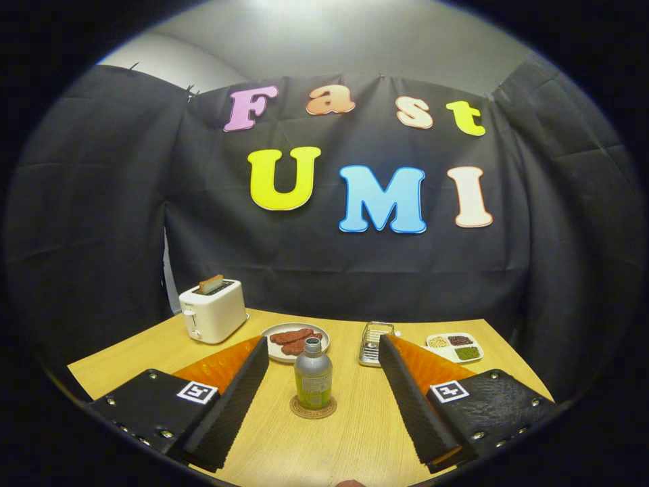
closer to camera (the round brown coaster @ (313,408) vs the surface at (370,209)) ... round brown coaster @ (313,408)
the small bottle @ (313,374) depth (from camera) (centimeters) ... 26
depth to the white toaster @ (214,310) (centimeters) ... 53
